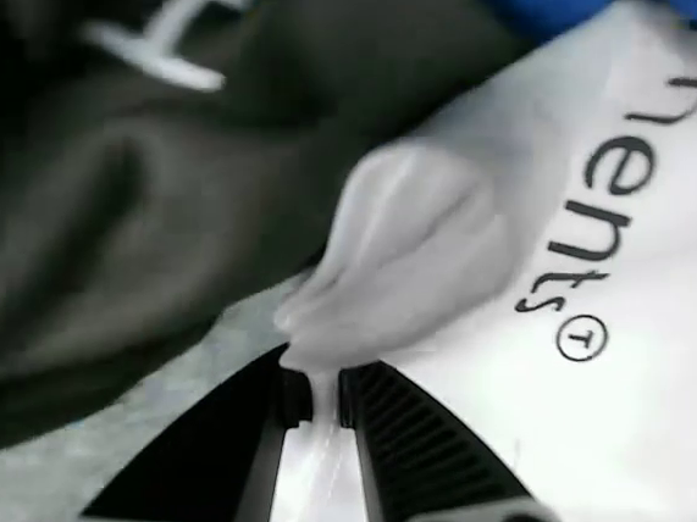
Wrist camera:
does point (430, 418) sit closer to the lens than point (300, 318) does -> Yes.
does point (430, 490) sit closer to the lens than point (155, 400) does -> Yes.
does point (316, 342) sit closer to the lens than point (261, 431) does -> No.
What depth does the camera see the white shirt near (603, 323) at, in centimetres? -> That's 13.4 cm.
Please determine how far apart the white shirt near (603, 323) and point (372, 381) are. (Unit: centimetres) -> Around 6.0 cm, point to point.
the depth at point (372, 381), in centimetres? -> The camera is 11.7 cm from point (372, 381).
